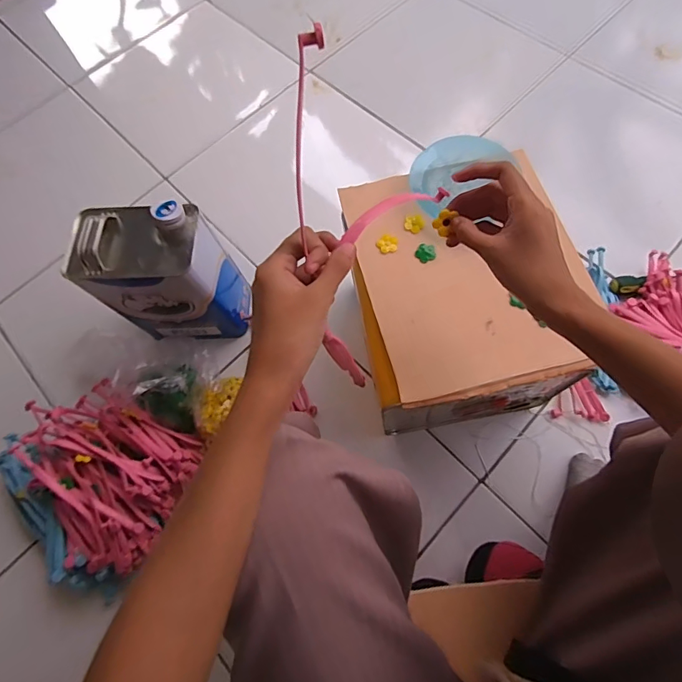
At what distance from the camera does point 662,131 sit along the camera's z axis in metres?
0.851

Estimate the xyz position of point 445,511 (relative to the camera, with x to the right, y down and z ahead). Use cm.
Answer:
(14.2, 22.4, 64.1)

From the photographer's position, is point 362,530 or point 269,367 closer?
point 269,367

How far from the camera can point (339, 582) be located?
12.08 inches

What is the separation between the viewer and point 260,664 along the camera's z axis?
305 millimetres

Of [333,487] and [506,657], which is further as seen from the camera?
[506,657]

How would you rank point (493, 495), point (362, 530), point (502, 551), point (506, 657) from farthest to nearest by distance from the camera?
1. point (493, 495)
2. point (502, 551)
3. point (506, 657)
4. point (362, 530)

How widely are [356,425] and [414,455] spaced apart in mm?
95

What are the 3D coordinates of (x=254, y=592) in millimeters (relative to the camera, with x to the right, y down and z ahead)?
(-51, 147, 292)

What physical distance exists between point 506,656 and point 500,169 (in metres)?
0.456

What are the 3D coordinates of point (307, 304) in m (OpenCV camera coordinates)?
(-0.021, -0.026, 0.292)

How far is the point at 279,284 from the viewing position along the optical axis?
0.293 meters

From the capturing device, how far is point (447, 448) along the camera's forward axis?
2.233ft

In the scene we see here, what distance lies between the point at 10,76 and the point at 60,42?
1.199ft

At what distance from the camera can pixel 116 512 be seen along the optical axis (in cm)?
62.8

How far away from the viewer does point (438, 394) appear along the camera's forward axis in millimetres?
466

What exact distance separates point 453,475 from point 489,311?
0.928 ft

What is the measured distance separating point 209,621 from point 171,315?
478 millimetres

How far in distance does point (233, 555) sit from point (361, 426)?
44.2cm

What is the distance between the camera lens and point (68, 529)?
623mm

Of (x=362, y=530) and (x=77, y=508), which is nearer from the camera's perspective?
(x=362, y=530)

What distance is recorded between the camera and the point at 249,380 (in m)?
0.283

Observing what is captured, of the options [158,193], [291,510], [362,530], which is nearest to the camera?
[291,510]
